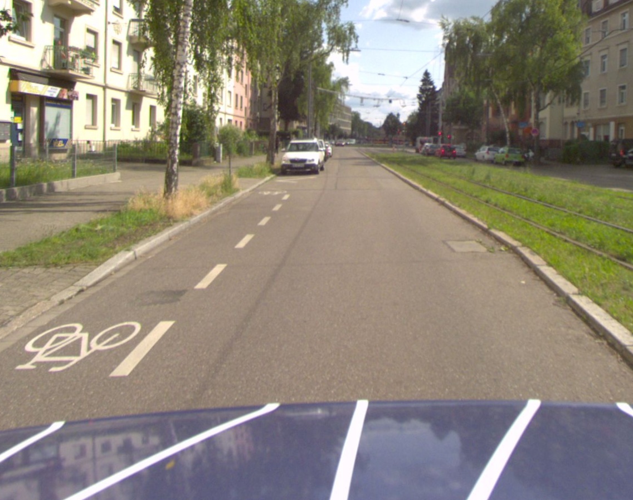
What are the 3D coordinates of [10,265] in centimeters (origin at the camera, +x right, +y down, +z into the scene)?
(-363, 12, 664)

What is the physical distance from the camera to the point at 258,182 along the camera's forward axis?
61.7 ft

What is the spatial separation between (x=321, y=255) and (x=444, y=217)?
4.03 meters

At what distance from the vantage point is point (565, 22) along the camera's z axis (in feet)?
107

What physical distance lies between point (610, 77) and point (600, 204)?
37339 mm

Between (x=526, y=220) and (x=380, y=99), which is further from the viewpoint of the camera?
(x=380, y=99)

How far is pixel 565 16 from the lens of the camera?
31165 mm

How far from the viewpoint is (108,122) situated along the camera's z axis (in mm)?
27803

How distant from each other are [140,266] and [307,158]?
1477 cm

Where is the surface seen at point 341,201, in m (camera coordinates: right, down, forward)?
(0.74, -1.34, 13.61)

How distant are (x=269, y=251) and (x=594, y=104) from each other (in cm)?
4809

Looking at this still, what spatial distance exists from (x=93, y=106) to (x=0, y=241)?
2091 centimetres

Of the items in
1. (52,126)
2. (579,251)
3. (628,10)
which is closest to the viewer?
(579,251)

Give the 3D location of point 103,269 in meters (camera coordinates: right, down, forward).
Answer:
(-2.60, 0.18, 6.80)

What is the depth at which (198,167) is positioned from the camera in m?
24.1

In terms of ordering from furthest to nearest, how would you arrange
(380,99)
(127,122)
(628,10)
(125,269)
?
(380,99) > (628,10) > (127,122) > (125,269)

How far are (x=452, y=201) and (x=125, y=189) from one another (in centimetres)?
907

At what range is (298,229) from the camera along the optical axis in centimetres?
968

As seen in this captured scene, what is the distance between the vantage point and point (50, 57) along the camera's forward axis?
21.9 meters

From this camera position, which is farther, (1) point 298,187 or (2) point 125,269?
(1) point 298,187

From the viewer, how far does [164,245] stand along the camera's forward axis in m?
8.22

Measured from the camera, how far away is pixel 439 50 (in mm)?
43510

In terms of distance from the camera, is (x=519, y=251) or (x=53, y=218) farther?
(x=53, y=218)
